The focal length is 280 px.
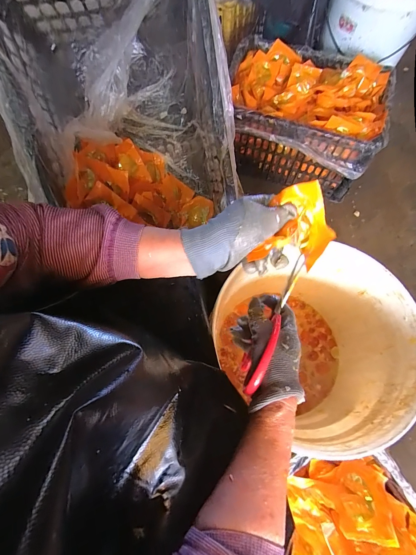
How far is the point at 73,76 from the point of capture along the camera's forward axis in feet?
1.723

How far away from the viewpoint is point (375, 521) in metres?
0.424

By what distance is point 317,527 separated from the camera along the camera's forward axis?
1.507ft

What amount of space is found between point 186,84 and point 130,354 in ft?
1.853

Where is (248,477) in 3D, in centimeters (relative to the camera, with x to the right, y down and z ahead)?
(3.6, 17.7, 24.4)

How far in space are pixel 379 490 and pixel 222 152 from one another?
613 mm

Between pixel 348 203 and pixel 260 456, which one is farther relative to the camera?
pixel 348 203

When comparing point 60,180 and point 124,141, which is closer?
point 60,180

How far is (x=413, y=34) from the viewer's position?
31.91 inches

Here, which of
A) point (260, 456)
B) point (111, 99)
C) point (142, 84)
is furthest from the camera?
point (142, 84)

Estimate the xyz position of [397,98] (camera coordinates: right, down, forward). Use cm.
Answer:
(70.9, -66.9, 103.3)

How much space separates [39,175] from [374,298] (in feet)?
1.910

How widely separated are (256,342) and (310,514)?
0.390 metres

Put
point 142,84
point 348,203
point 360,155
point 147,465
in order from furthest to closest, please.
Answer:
1. point 348,203
2. point 360,155
3. point 142,84
4. point 147,465

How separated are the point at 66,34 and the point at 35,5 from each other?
3.33 inches

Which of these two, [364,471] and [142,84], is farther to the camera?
[142,84]

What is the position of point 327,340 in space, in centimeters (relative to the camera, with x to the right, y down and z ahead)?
(27.2, 14.5, 63.2)

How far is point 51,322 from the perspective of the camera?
217 mm

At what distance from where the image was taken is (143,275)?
320mm

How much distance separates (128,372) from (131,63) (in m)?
0.634

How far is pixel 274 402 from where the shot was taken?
0.273 m

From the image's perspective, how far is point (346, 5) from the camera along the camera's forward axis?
782 mm

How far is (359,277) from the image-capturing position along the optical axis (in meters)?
0.471
